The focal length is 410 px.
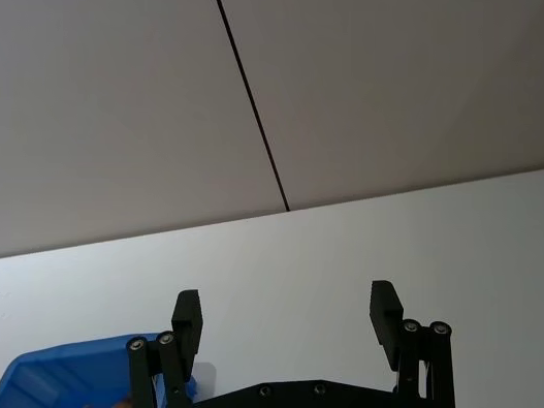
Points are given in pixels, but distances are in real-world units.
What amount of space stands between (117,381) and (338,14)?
43.7 cm

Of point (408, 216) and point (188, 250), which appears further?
point (188, 250)

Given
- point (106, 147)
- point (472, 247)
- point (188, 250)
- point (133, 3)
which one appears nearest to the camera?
point (133, 3)

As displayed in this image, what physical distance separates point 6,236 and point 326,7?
0.61 metres

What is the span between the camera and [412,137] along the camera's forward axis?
19.28 inches

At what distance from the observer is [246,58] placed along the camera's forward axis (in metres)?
0.44

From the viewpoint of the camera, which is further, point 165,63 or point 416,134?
point 416,134

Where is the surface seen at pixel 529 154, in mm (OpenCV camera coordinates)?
(314, -61, 490)

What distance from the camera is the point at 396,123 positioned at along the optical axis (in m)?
0.48

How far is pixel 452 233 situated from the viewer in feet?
1.53

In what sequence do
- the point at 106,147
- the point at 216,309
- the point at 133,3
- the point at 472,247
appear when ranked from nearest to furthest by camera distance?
the point at 133,3 < the point at 472,247 < the point at 216,309 < the point at 106,147

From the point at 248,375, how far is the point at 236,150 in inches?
10.47

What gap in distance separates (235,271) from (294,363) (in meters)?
0.15

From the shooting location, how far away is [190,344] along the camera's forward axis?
0.15 m

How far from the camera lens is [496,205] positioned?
0.48 metres

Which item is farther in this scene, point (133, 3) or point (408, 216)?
point (408, 216)

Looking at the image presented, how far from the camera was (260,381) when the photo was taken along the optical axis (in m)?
0.40

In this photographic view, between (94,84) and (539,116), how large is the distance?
0.52 metres

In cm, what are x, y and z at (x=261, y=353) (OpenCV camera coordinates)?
(-1.1, 15.4, 42.3)

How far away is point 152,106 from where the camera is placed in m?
0.49

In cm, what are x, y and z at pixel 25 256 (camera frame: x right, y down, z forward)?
(-41.0, 8.7, 67.3)

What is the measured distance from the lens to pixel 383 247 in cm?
48.1

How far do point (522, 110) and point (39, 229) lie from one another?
0.70m
